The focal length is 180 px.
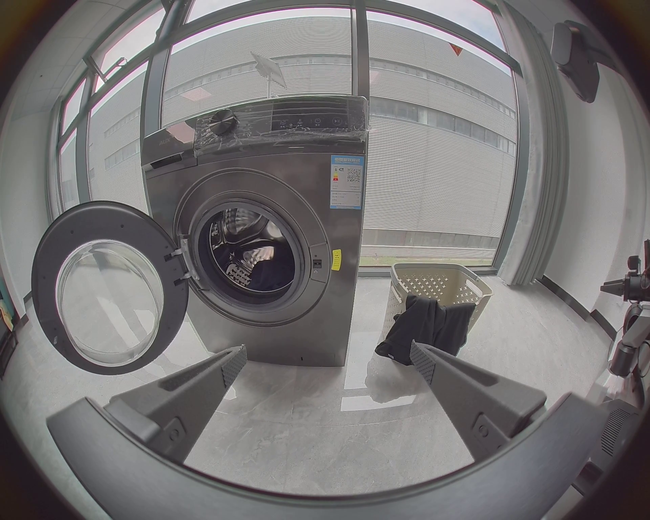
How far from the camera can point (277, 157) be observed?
31.6 cm

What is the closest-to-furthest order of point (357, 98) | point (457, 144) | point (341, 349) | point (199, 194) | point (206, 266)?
1. point (357, 98)
2. point (199, 194)
3. point (206, 266)
4. point (341, 349)
5. point (457, 144)

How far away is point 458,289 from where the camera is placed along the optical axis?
26.85 inches

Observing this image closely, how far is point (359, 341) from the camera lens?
2.468 feet

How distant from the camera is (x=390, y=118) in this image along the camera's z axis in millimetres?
881

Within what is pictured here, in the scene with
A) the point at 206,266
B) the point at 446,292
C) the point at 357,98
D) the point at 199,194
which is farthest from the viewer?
the point at 446,292

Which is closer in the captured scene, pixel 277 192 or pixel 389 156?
pixel 277 192

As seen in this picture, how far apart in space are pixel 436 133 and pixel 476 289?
103.1 cm

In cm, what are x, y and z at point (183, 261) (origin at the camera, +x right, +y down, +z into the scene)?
(-40.9, 0.7, 42.4)

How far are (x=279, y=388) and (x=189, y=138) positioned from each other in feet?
2.62

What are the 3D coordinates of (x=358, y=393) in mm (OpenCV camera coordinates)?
(119, 478, 527)

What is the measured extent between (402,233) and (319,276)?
98.8 cm

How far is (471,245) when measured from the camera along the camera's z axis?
4.113ft

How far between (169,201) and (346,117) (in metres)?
0.47

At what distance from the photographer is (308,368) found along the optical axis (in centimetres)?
62.2

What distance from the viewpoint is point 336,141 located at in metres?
0.30

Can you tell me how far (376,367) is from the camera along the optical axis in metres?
0.62

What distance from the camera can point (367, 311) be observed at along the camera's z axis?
3.062 ft

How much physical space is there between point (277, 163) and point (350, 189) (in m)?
0.16

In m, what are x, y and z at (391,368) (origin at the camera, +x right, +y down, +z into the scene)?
(0.266, 0.439, 0.611)

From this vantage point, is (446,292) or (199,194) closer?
(199,194)

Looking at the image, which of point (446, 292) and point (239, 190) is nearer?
point (239, 190)

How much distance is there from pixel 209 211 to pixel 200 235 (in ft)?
0.27
